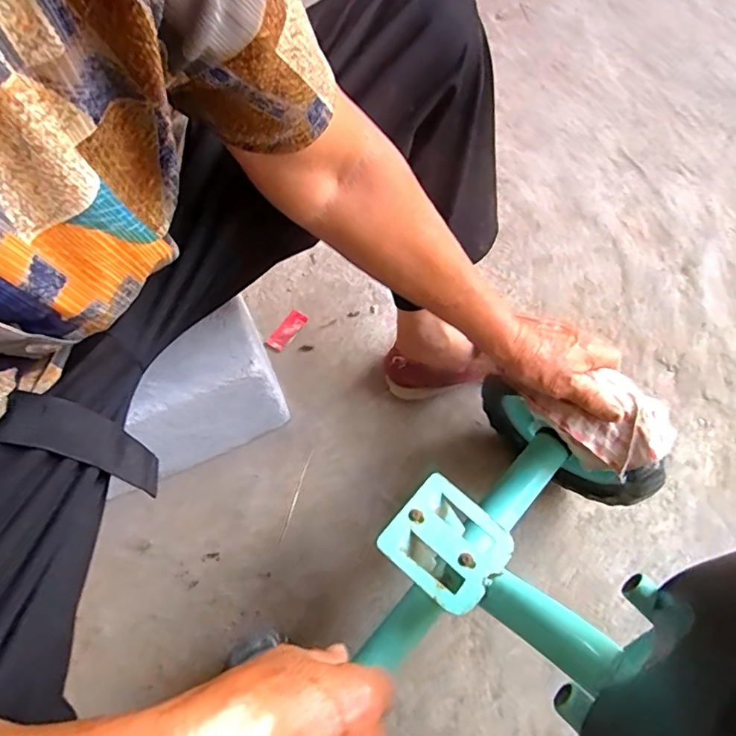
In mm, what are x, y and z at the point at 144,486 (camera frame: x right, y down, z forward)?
(-162, 86, 361)

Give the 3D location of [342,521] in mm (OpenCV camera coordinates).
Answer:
(-31, 183, 595)

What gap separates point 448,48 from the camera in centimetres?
36.4

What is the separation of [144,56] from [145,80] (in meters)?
0.013

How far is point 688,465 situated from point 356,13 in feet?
1.998

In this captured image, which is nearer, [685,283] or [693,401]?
[693,401]

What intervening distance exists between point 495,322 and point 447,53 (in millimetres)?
203

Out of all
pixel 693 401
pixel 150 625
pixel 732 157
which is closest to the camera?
pixel 150 625

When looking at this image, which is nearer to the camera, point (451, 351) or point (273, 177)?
point (273, 177)

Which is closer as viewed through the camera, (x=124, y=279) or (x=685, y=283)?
(x=124, y=279)

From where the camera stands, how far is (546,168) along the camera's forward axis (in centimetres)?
82.6

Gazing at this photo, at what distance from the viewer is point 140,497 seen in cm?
61.9

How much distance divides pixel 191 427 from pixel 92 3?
0.414 m

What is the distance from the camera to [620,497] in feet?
1.634

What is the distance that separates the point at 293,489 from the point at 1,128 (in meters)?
0.501

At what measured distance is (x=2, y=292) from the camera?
0.203 metres

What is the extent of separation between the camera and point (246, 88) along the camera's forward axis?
0.233 metres

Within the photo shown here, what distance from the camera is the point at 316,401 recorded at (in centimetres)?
66.7

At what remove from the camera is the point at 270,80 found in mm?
234

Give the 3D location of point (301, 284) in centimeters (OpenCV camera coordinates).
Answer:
(-10.0, -12.4, 74.6)

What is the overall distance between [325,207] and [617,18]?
0.993 m

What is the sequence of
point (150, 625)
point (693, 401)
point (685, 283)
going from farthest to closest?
point (685, 283) > point (693, 401) > point (150, 625)

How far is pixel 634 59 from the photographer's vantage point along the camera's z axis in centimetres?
92.7
